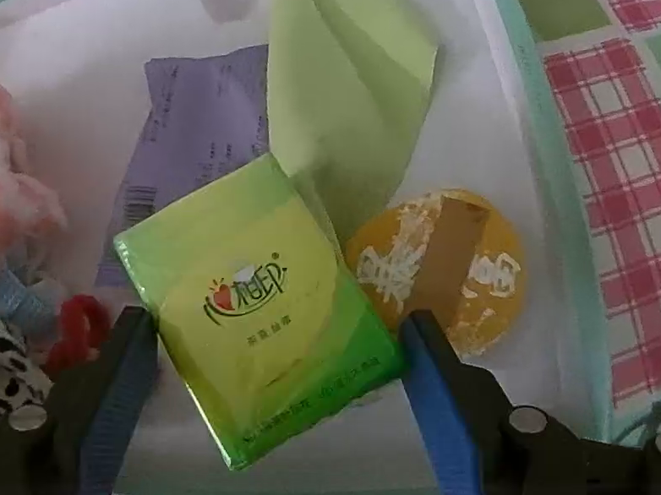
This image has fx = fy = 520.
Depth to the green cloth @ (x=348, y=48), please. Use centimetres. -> 18.1 centimetres.
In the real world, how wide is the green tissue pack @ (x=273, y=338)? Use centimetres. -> 4.4 centimetres.
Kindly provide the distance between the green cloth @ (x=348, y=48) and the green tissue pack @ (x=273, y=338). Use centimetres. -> 11.3 centimetres.
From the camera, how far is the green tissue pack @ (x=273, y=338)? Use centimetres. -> 10.8 centimetres.
